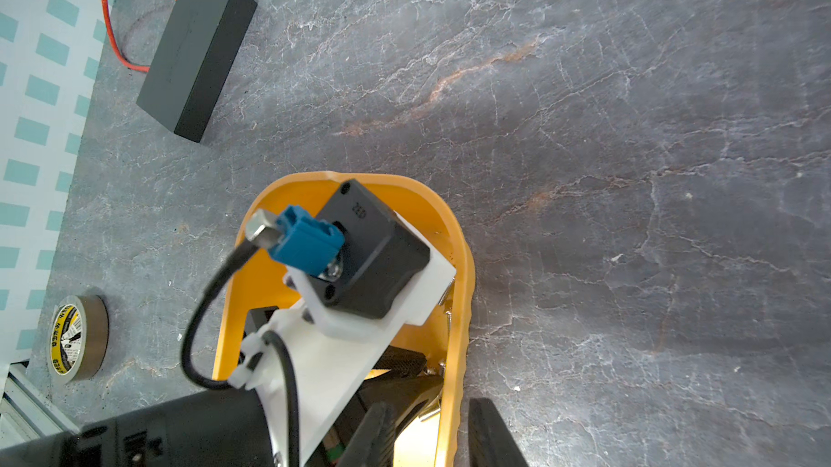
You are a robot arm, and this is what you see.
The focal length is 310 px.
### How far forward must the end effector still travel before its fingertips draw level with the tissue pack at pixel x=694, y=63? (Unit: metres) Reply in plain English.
I don't see the tissue pack anywhere in the frame.

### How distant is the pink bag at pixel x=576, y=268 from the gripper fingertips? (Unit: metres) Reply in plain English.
I can't spot any pink bag.

### Find a black box. Give the pixel, then the depth in metres.
x=194, y=58, 0.331 m

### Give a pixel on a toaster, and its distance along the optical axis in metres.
I can't find the toaster in this picture.

